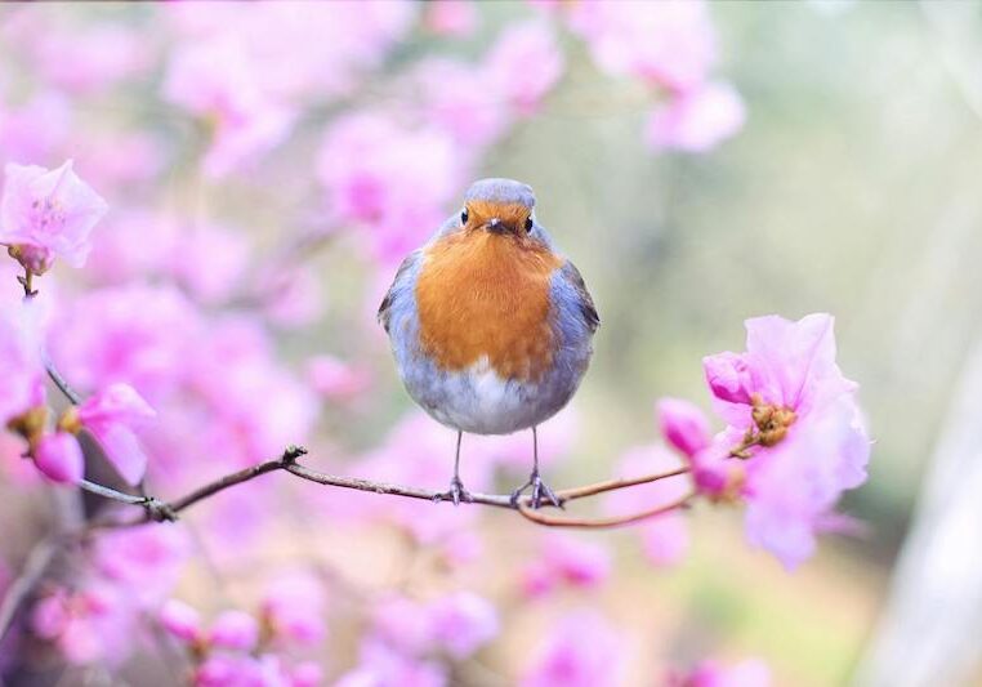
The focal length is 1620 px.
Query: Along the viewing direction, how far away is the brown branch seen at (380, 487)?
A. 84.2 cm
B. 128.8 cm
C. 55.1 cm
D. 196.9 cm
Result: C
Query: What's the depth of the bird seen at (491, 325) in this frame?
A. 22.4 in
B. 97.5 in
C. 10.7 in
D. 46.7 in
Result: A
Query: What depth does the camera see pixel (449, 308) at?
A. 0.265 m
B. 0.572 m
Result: B
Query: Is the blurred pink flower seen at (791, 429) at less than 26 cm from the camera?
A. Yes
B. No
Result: B
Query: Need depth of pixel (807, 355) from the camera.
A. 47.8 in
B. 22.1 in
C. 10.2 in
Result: B
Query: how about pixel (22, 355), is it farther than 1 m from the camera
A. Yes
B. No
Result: B
